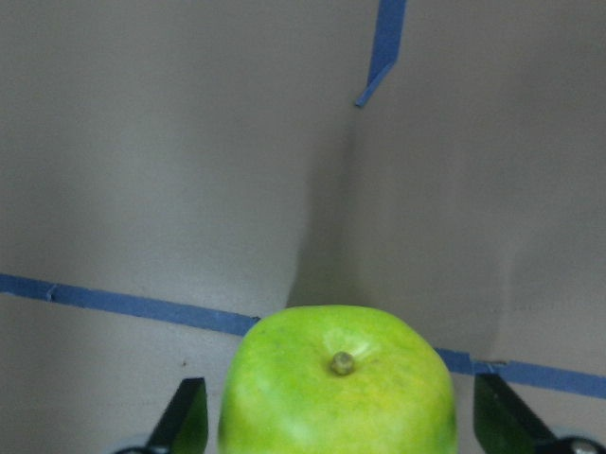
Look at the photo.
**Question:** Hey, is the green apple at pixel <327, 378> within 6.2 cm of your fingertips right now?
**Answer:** yes

